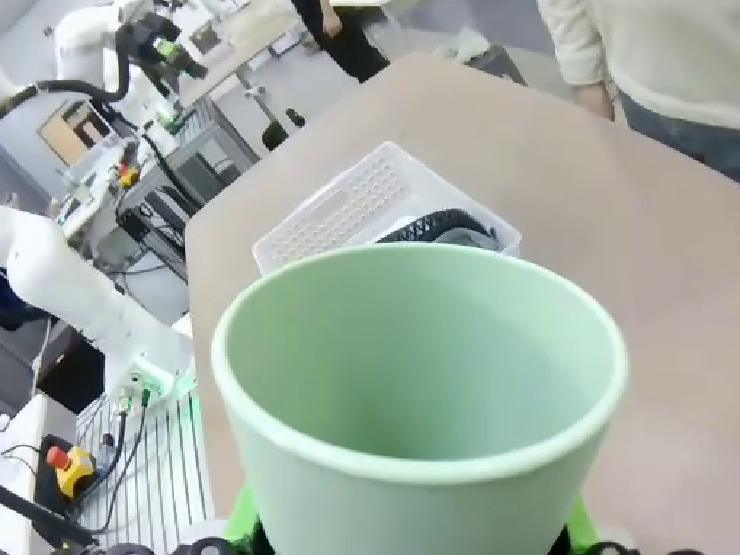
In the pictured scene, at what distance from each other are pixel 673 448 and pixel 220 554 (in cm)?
29.3

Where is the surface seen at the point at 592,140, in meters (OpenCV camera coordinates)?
(0.232, -0.148, 0.514)

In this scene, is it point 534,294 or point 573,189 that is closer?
point 534,294

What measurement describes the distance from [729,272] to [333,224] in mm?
415

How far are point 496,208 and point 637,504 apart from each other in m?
0.347

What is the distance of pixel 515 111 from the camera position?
25.49 inches

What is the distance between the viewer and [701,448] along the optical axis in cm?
26.6

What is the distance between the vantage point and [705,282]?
332 mm

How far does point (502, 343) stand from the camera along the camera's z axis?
0.115 metres

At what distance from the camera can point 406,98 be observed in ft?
2.990

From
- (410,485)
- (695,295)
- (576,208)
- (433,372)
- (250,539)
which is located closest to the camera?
(410,485)

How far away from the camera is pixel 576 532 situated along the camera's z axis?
0.098 m

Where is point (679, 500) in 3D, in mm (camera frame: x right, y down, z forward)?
(184, 128, 256)

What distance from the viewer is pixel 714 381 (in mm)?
285

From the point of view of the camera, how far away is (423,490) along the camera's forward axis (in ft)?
0.206

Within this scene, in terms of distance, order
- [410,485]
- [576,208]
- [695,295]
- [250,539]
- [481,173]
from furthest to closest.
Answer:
[481,173] > [576,208] > [695,295] > [250,539] > [410,485]

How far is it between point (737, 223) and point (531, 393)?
0.342 meters

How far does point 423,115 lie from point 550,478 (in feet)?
2.636

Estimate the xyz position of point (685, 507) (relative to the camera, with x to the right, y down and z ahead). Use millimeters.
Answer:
(185, 131, 251)

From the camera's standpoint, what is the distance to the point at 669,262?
1.198 ft

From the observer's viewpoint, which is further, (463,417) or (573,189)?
(573,189)

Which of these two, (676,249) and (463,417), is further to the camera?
(676,249)

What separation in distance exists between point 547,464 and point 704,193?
41.3cm
